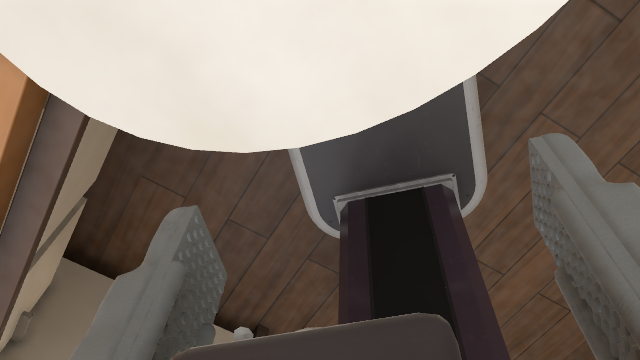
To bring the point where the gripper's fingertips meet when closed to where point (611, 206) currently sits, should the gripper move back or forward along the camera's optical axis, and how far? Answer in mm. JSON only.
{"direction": "back", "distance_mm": 49}

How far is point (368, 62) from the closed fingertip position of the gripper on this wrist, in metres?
0.173

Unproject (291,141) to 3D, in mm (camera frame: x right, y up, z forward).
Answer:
(-18, 24, 338)

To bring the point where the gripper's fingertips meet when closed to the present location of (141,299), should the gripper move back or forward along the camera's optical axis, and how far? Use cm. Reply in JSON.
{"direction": "back", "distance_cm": 3.4}

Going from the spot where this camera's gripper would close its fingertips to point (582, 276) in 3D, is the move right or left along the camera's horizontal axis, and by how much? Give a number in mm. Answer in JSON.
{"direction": "right", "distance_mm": 44}

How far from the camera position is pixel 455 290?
0.837m

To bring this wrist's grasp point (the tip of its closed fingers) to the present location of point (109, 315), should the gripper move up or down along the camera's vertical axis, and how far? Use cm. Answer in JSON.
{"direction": "down", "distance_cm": 2.1}

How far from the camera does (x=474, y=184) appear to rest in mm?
1134

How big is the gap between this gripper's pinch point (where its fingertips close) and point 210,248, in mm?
48

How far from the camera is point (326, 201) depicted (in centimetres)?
117.2

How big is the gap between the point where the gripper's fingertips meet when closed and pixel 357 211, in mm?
950

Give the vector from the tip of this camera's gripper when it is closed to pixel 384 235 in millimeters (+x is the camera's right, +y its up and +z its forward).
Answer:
(109, -96, 850)

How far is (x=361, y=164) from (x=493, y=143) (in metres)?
0.428

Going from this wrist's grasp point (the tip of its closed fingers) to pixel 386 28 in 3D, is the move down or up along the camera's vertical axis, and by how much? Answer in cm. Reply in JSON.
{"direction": "up", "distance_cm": 9.5}

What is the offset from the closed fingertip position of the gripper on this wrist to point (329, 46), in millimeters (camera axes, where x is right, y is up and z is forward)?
(-8, 87, 150)

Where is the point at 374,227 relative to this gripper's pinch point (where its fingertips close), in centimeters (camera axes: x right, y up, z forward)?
(9.3, -8.3, 88.1)

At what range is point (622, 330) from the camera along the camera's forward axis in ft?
0.319

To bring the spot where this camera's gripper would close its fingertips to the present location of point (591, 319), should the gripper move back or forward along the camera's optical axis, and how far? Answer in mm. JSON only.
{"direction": "back", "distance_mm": 43}

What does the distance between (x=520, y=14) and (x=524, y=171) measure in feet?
3.865

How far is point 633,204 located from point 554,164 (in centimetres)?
2.4
